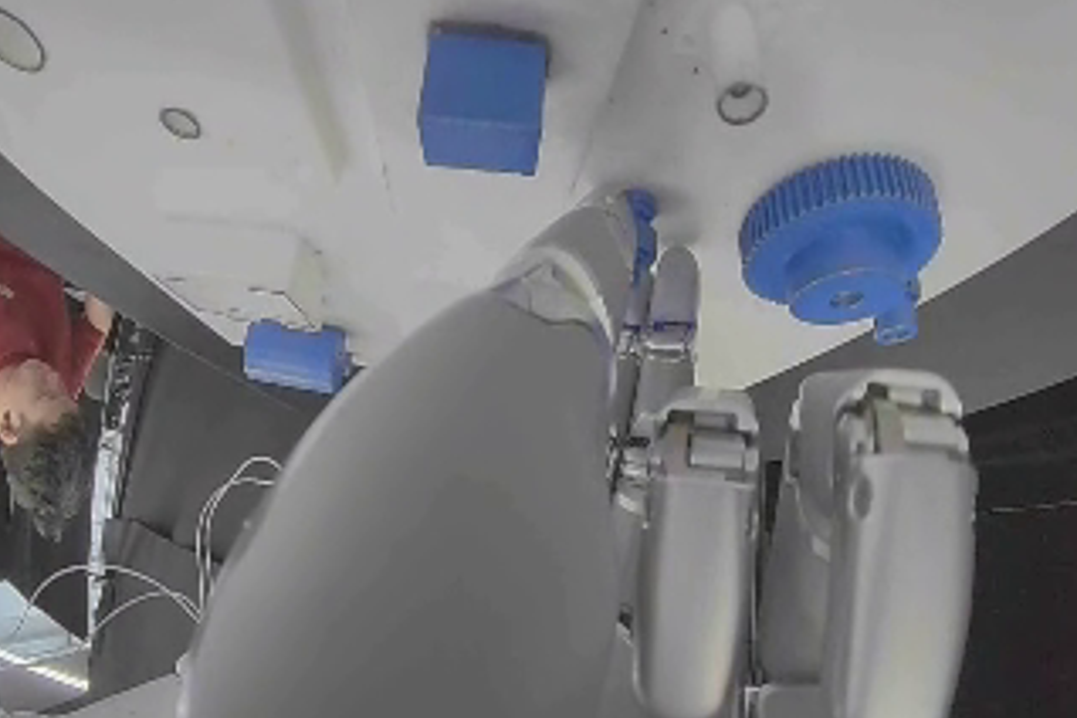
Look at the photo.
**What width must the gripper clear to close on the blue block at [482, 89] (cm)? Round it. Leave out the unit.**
2

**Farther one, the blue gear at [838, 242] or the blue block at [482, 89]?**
blue gear

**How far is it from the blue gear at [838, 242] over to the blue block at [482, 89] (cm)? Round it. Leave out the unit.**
10

